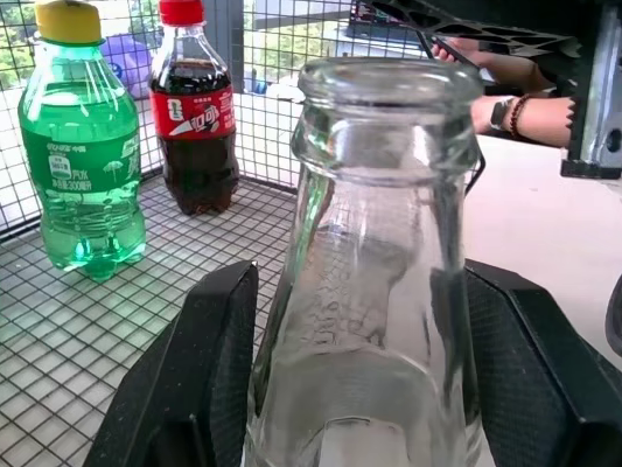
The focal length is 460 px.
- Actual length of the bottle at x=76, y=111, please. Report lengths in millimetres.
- It measures roughly 158 millimetres.
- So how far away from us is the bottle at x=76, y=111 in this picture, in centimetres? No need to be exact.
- Roughly 24 centimetres.
